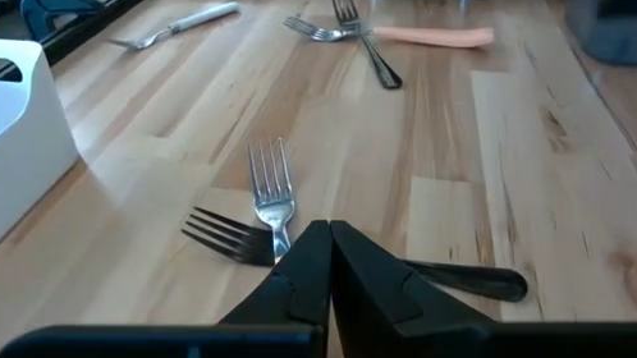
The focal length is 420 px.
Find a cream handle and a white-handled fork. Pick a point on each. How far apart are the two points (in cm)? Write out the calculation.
Cream handle: pixel (441, 37), depth ≈ 39.1 cm
White-handled fork: pixel (274, 203), depth ≈ 25.1 cm
Difference across the image ≈ 21.0 cm
Depth difference = 39.1 - 25.1 = 14.0 cm
Distance = √(difference across the image² + depth difference²) = √(21.0² + 14.0²) = 25.2 cm
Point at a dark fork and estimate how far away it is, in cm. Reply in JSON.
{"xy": [237, 241], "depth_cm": 23.3}
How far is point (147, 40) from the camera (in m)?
0.454
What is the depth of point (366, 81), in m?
0.357
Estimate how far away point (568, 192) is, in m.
0.242
